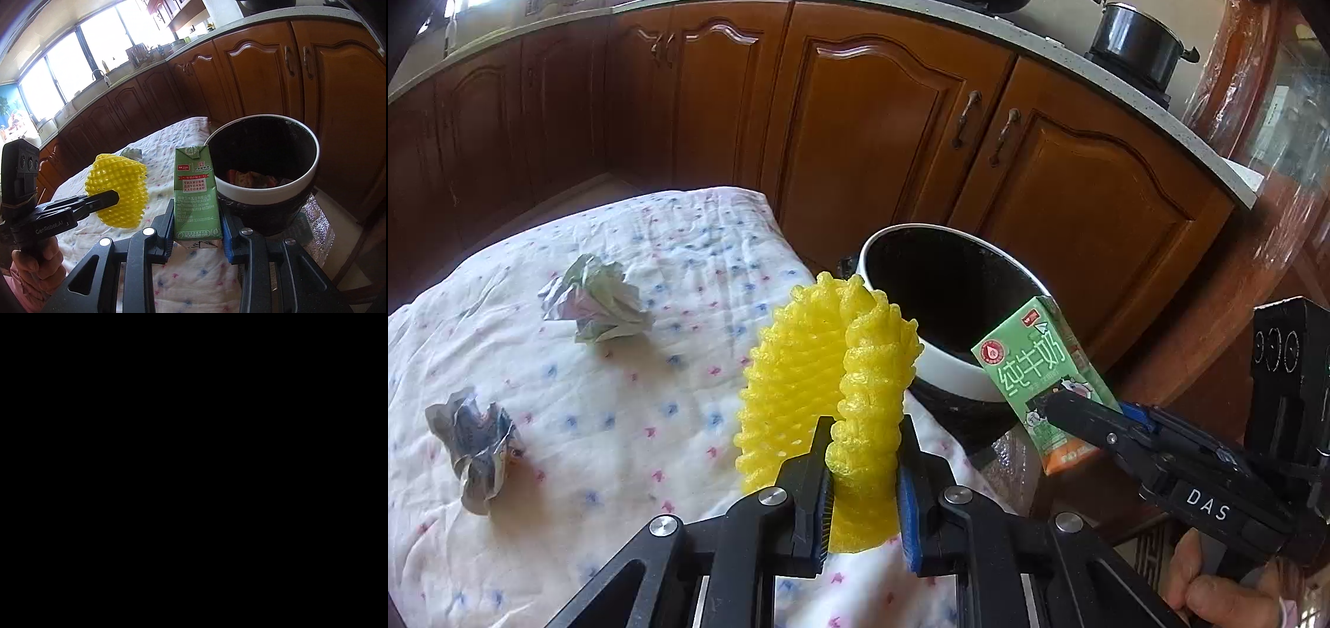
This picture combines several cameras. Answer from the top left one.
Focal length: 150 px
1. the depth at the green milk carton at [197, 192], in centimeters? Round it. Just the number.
10
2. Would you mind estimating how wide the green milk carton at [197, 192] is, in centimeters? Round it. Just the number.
3
